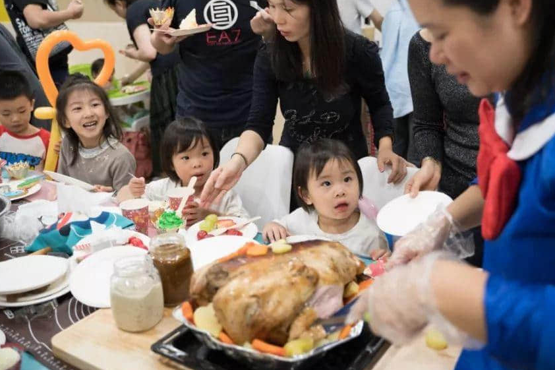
1. Work out how far the roasted turkey at pixel (277, 290) is from the surface at (190, 0).
They're about 4.8 ft apart.
2. Which is closer to where the photo was taken from, the white paper plate at pixel (19, 274) or the roasted turkey?
The roasted turkey, it seems.
3. Could you estimate how far the glass jar with sauce at pixel (136, 293) is from the camera?
Its depth is about 4.3 ft.
4. how far is the white paper plate at pixel (19, 274) from the glass jar with sauce at pixel (136, 293) in real life
That's roughly 1.2 ft.
